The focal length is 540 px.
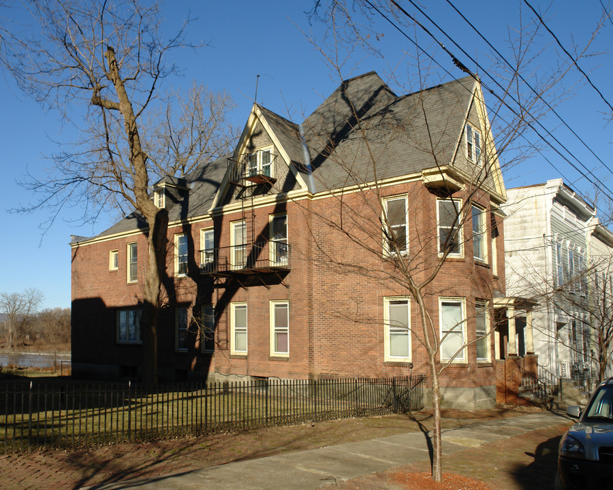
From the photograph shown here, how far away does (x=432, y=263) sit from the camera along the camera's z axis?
17328 mm

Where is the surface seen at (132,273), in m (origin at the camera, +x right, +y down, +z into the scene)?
(-9.06, 1.47, 28.12)

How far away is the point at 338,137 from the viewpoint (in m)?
21.0

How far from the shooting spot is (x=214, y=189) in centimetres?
2656

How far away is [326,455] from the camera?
10172 millimetres

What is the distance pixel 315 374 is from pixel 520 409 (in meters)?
7.11

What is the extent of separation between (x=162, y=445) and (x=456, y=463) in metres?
5.66

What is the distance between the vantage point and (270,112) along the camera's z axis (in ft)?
74.8

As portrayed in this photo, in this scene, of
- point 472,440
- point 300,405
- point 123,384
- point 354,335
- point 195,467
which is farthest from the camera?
point 123,384

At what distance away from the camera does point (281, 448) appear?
1088 cm

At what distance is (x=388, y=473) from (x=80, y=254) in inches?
1071

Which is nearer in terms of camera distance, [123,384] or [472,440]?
[472,440]

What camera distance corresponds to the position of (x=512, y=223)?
24.8 metres

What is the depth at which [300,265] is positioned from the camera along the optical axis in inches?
787

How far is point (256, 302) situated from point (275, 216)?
11.4 ft

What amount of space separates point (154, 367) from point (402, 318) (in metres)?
8.69

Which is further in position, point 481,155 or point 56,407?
point 56,407

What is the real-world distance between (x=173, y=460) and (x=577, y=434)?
6.60 metres

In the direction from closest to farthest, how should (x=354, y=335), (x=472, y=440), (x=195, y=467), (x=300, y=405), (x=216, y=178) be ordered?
(x=195, y=467) < (x=472, y=440) < (x=300, y=405) < (x=354, y=335) < (x=216, y=178)

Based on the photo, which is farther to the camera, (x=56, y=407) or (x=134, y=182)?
(x=134, y=182)

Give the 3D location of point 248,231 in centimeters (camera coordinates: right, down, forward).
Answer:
(-238, -54, 2205)

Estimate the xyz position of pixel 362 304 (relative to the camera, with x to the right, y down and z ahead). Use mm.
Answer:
(1944, 2062, 18688)

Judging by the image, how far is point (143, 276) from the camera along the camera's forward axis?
2722cm
